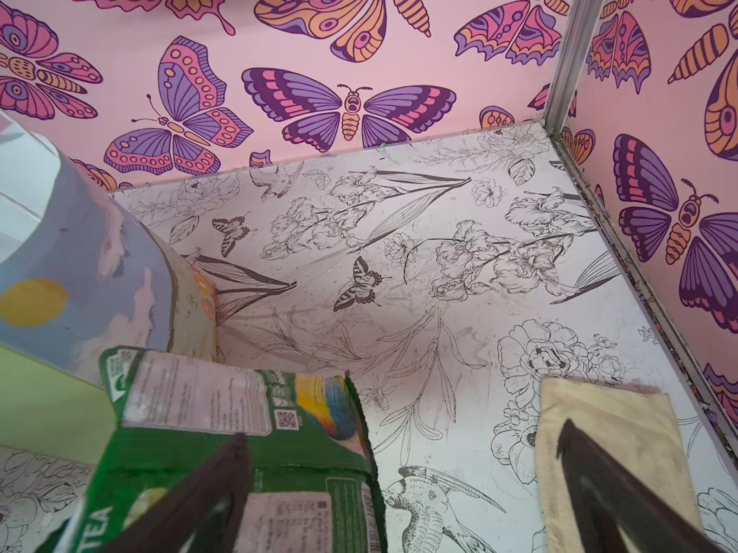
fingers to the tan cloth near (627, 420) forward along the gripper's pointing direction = 162mm
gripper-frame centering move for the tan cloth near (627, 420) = 225mm right / 179mm down
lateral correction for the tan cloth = Right
